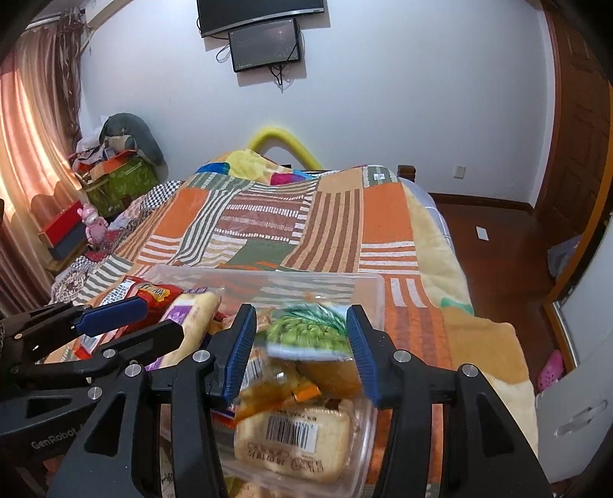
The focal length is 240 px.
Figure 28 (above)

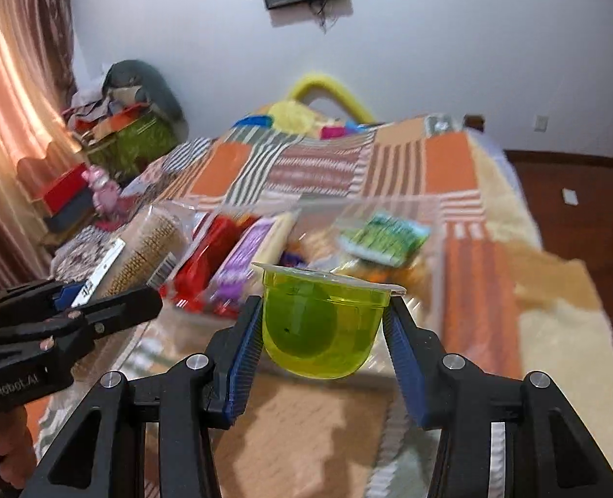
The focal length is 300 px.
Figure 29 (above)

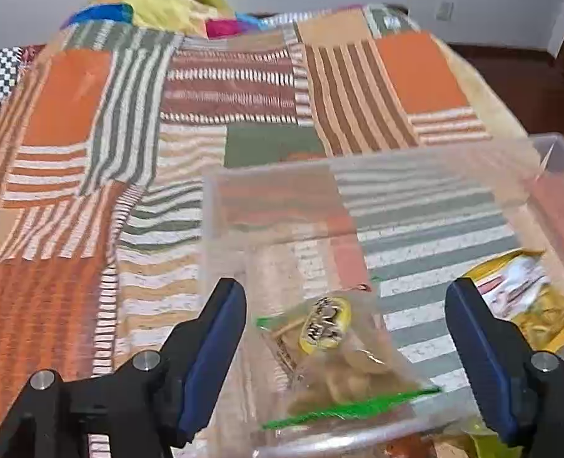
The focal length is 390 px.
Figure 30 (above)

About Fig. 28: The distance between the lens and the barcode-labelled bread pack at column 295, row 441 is 4.3 inches.
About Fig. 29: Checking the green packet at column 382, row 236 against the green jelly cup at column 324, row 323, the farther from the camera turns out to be the green packet.
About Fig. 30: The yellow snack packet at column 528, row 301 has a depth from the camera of 7.5 inches.
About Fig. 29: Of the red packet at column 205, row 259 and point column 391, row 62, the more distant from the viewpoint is point column 391, row 62.
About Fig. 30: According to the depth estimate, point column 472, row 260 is 9.7 inches from the camera.
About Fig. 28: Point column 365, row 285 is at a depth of 6.8 inches.
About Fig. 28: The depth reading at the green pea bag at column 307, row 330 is 5.1 inches.
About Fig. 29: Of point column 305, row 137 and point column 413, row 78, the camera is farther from point column 413, row 78.
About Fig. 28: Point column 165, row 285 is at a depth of 7.4 inches.
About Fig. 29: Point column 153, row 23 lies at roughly 47.9 inches from the camera.
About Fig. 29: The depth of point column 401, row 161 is 22.2 inches.
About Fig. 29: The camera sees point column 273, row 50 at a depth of 50.6 inches.
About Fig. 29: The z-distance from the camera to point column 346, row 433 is 7.1 inches.
